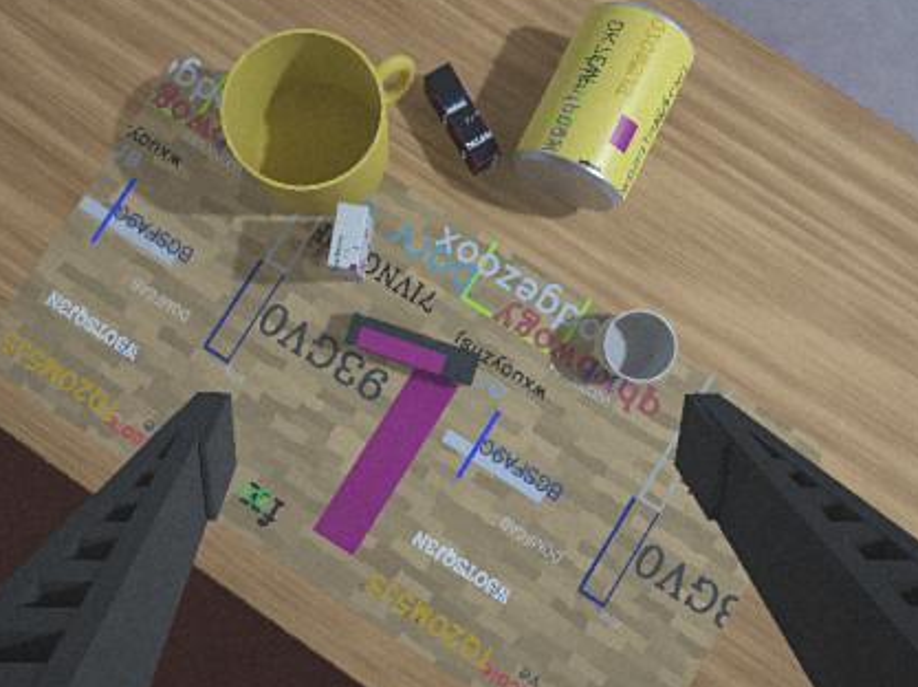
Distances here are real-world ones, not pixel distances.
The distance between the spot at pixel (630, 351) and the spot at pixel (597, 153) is 13.8 cm.
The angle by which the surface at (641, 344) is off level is 1°.
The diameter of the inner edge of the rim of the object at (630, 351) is 4.2 cm.
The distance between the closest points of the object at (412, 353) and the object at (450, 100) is 11.3 cm.
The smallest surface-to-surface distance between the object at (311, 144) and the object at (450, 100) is 1.0 cm.
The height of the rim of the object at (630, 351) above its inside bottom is 3.0 cm.
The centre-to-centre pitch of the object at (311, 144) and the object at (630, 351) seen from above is 24.3 cm.
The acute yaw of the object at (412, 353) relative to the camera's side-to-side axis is 19°.
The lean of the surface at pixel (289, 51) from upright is 0°.
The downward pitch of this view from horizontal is 86°.
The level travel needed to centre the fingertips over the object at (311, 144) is 16.2 cm.
